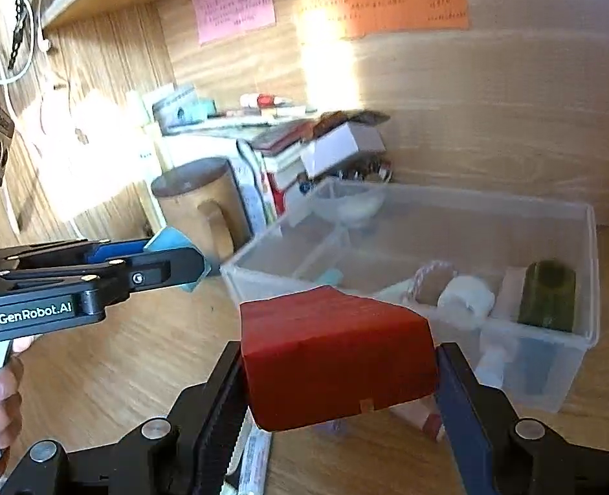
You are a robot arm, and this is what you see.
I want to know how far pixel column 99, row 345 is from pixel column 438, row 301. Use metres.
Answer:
approximately 0.341 m
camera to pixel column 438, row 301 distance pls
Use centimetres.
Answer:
approximately 31.3 cm
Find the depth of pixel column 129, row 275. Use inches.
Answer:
approximately 7.1 in
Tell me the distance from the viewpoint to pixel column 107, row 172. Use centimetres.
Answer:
approximately 53.6 cm
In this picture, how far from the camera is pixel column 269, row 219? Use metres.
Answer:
approximately 0.480 m
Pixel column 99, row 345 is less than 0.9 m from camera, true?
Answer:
yes
